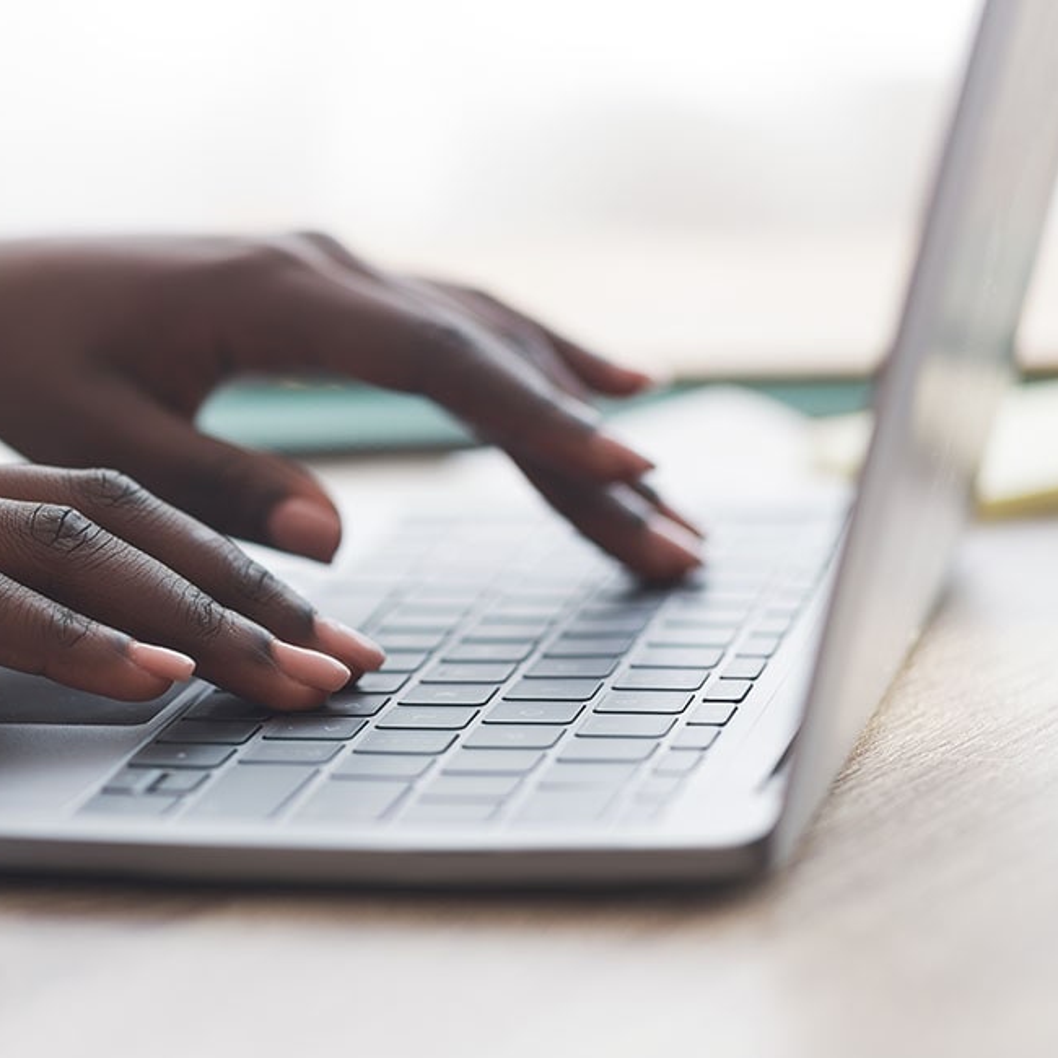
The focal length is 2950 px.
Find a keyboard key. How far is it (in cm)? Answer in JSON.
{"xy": [249, 793], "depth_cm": 48.7}
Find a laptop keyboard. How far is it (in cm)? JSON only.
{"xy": [497, 684], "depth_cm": 54.9}
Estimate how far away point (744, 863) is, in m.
0.458
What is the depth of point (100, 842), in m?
0.471
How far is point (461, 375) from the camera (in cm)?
67.3
